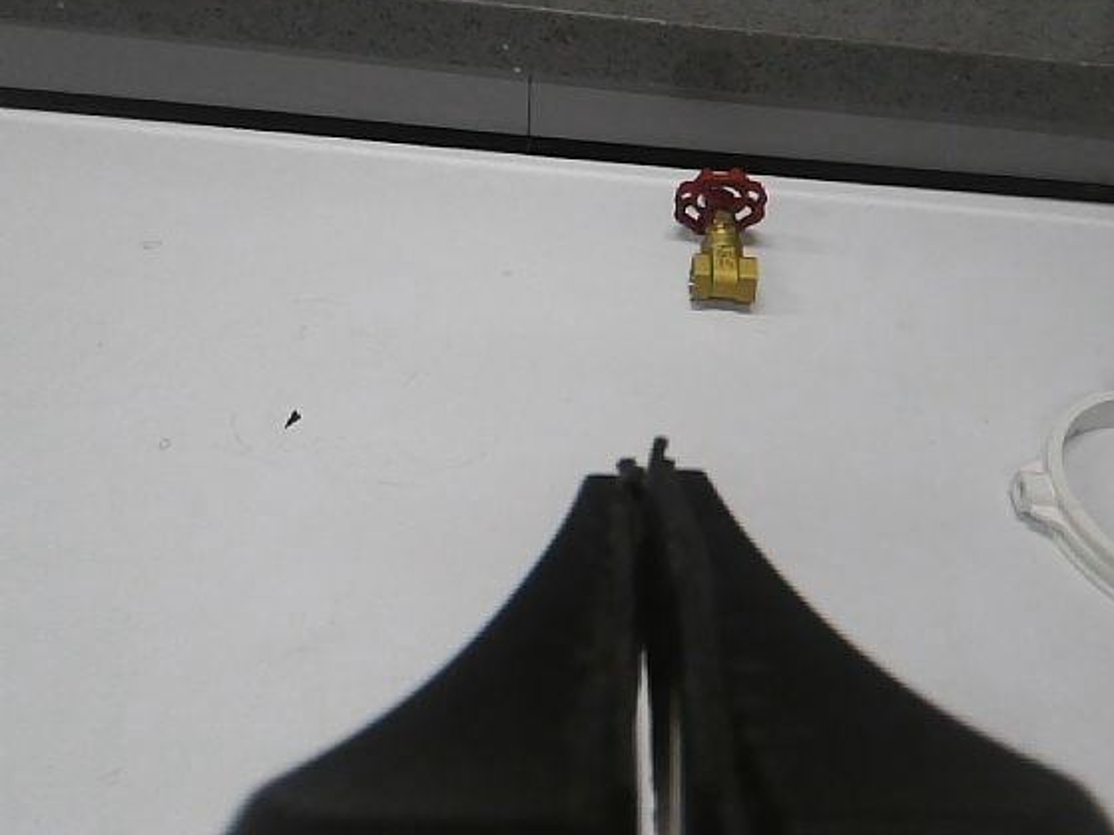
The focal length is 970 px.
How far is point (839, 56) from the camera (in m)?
0.56
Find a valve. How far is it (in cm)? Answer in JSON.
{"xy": [720, 206], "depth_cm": 54.3}
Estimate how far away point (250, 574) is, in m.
0.38
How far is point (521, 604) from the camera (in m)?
0.09
